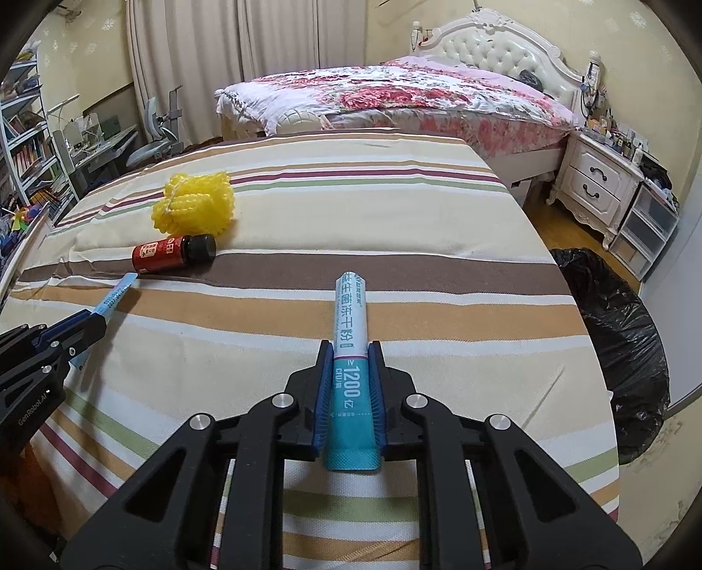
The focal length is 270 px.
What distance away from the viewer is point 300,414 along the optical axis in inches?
2.73

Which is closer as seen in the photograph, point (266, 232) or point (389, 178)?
point (266, 232)

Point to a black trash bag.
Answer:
(614, 350)

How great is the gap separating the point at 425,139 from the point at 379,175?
0.14 metres

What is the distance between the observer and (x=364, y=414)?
91 mm

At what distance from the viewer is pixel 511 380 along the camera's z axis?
0.11 metres

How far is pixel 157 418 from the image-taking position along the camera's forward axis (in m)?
0.10

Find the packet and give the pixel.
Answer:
(349,368)

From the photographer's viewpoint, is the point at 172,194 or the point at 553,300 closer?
the point at 553,300

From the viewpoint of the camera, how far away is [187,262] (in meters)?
0.17

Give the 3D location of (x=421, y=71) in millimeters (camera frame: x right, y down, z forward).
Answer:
(520, -1568, 1502)

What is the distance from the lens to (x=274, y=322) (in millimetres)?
143

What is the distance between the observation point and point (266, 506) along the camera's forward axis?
37mm

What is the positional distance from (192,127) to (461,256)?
2918 mm

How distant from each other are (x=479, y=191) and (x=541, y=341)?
156mm

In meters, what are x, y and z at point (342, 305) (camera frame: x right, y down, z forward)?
(-0.005, 0.011, 0.134)

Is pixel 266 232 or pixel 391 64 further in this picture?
pixel 391 64

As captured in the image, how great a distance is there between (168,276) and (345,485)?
181mm

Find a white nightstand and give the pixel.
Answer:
(596, 182)

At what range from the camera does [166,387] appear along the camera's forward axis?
0.12 metres
